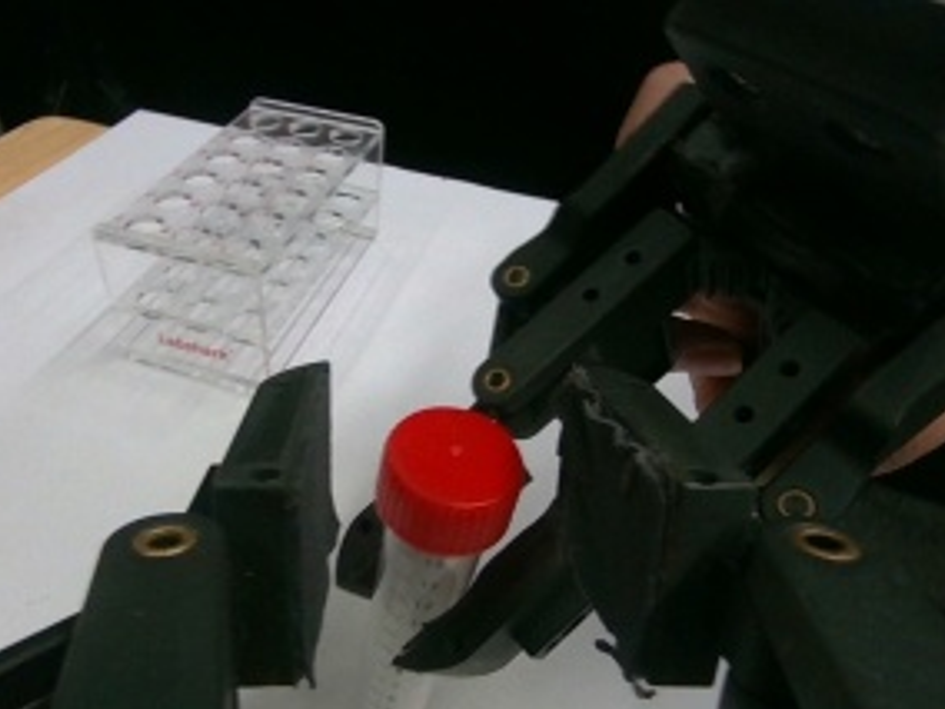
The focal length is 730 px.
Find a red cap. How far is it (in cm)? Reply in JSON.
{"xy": [454, 471], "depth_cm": 11.1}
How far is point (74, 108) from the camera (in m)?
1.396
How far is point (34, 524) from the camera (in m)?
0.287
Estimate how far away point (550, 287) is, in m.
0.153
